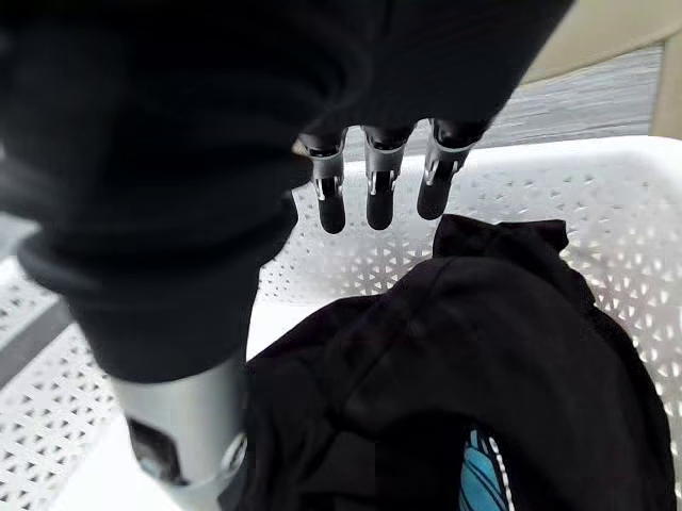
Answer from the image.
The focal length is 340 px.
Out of the point at 378,59 and the point at 201,458, closest to the camera is the point at 378,59.
The point at 241,305 and the point at 541,451 differ in depth, and the closer of them is the point at 241,305.
The estimated depth of the point at 464,114 from the camera is 8.8 cm.
The point at 331,115 has a depth from the camera of 7.6 cm.
Along the camera's viewing axis, the point at 304,181 is 7.0 cm out.
